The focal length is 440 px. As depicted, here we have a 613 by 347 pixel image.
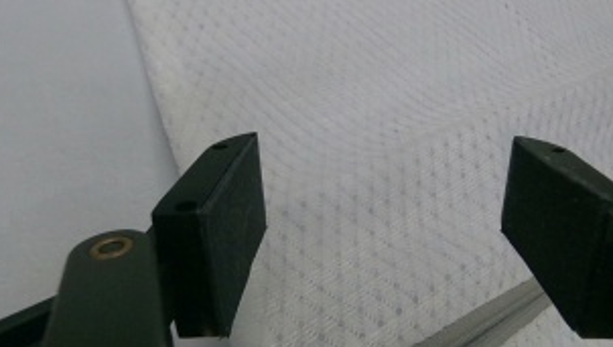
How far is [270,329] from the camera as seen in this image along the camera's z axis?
0.449 ft

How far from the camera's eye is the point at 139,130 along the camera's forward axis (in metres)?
0.165

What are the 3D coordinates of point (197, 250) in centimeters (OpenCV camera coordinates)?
(-1.9, 1.3, 7.9)

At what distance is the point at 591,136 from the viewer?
0.661ft

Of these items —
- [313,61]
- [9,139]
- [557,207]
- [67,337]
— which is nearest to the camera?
[67,337]

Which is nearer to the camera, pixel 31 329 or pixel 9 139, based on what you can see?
pixel 31 329

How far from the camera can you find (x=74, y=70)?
0.570 ft

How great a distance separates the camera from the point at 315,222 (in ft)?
0.518

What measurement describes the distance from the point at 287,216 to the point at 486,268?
0.251 ft

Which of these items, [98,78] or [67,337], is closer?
[67,337]

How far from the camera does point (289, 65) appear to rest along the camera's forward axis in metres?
0.194

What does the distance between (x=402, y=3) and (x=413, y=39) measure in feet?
0.087

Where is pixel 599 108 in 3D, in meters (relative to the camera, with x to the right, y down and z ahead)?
(0.152, -0.034, 0.213)

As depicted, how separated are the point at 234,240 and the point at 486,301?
0.105 meters

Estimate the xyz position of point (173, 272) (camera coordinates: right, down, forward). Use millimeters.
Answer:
(-23, 18, 81)

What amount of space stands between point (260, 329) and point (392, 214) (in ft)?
0.208

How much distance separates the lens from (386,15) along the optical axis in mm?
222

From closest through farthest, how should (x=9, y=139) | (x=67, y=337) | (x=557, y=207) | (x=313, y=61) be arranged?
(x=67, y=337), (x=557, y=207), (x=9, y=139), (x=313, y=61)

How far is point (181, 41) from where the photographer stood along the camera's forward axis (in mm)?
190

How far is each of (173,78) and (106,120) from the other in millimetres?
30

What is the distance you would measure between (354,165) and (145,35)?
0.101m

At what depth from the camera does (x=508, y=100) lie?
20.5 cm
